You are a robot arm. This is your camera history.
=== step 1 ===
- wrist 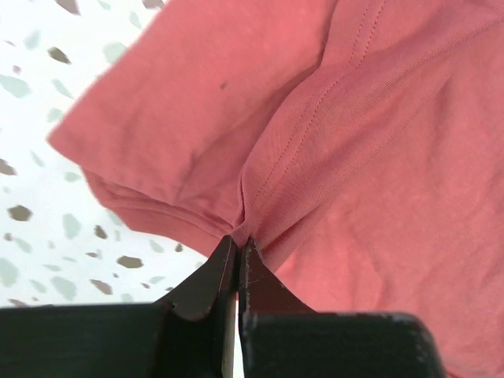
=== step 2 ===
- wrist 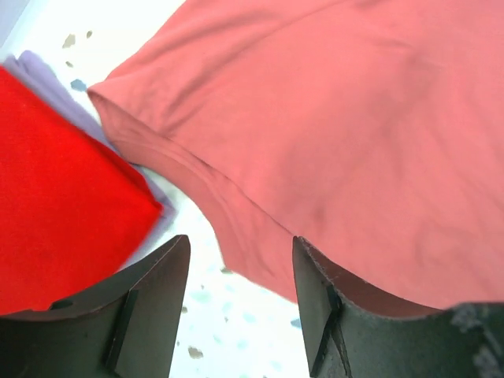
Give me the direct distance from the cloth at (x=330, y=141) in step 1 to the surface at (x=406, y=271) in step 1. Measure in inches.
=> Estimated: 4.8 in.
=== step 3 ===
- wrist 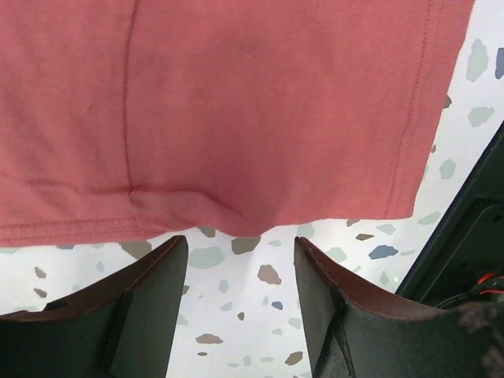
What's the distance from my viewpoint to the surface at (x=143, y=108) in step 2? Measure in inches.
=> That's 11.8 in.
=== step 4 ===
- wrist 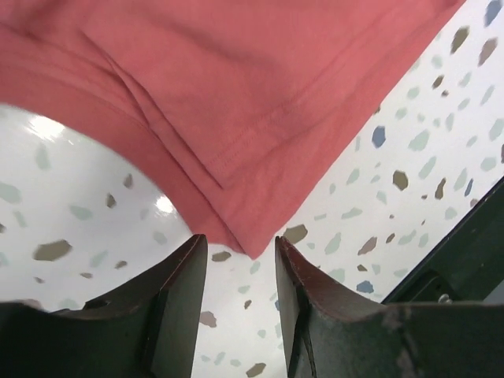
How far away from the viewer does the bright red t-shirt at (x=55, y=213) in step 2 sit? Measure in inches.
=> Depth: 10.5 in.
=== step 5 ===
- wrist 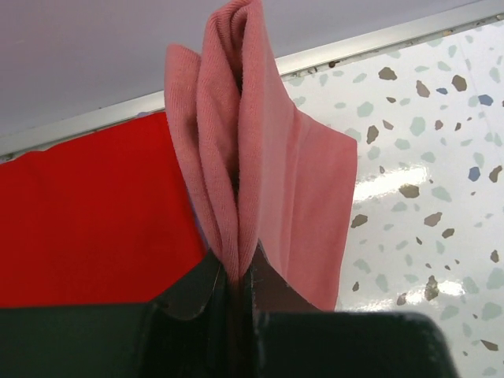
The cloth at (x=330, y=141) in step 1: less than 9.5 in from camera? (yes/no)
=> yes
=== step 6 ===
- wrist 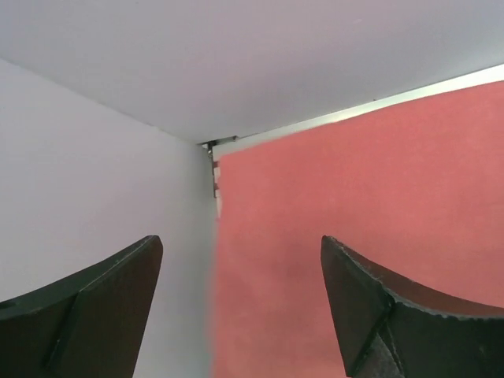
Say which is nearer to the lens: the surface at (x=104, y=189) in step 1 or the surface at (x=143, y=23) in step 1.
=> The surface at (x=143, y=23) in step 1 sits closer.
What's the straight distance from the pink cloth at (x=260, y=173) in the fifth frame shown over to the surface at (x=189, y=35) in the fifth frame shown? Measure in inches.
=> Roughly 8.4 in in a straight line.
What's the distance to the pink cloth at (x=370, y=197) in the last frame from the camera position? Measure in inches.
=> Its depth is about 10.4 in.
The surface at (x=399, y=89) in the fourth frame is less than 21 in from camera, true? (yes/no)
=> yes
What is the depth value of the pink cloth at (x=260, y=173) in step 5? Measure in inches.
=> The camera is 3.9 in from the pink cloth at (x=260, y=173) in step 5.
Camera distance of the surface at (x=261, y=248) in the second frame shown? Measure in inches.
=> It's roughly 11.8 in from the lens.
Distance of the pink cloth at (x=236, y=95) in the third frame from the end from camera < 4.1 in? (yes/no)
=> no
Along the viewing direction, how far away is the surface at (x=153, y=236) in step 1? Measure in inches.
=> That's 9.2 in.
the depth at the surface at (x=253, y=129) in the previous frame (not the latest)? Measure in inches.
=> Estimated at 3.9 in.
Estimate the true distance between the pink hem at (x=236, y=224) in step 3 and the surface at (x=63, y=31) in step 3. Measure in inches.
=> 4.9 in or so.
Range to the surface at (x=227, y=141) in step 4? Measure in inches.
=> 7.6 in from the camera.
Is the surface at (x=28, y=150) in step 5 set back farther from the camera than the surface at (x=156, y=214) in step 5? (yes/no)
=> yes
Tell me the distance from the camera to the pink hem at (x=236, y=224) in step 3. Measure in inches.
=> Roughly 7.2 in from the viewpoint.
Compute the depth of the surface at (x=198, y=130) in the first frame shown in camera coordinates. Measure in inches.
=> The surface at (x=198, y=130) in the first frame shown sits about 7.3 in away.
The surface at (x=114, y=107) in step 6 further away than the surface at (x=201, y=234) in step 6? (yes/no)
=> no
